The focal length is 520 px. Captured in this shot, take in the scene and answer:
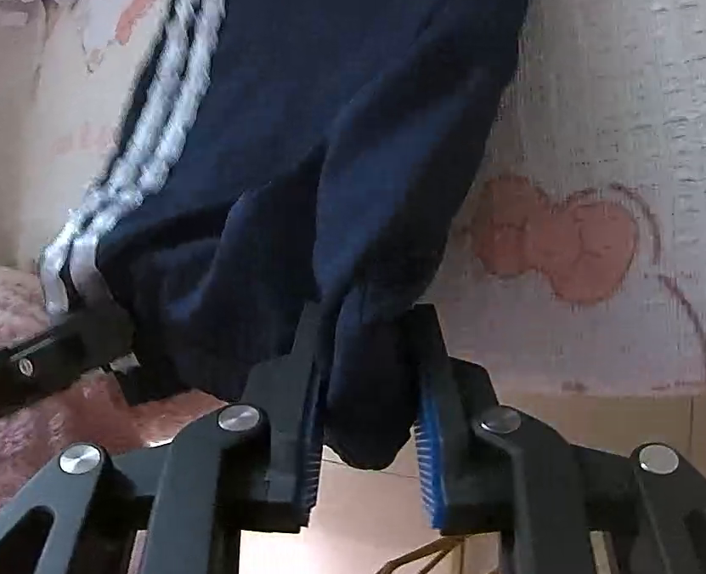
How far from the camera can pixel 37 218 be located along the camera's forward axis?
410 mm

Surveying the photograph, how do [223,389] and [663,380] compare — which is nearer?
[663,380]

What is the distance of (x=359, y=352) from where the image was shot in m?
0.106

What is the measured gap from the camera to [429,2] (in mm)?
139

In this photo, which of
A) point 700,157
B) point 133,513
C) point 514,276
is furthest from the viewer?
point 514,276

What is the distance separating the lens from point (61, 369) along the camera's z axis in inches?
6.06

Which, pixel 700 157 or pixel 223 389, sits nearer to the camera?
pixel 700 157

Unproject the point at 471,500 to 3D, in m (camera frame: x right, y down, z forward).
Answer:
(0.017, 0.032, 0.071)

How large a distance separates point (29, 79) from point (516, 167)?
534mm

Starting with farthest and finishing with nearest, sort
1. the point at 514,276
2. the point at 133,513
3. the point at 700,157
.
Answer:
the point at 514,276 > the point at 700,157 > the point at 133,513

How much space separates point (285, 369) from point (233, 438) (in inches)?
0.86

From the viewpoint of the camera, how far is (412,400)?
10.7 cm

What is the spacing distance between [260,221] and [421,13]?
0.258 ft

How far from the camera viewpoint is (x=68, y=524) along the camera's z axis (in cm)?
5.9

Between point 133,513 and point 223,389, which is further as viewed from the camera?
point 223,389

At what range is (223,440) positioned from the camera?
0.256ft

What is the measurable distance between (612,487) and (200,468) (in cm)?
6.2

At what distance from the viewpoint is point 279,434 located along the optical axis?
0.083m

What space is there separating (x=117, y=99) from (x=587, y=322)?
310mm

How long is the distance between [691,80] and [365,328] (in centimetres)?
10.4

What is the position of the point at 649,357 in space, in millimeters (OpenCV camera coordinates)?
(76, 21, 120)

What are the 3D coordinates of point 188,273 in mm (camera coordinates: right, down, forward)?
(-51, -3, 158)

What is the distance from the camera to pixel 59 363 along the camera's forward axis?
0.153 m
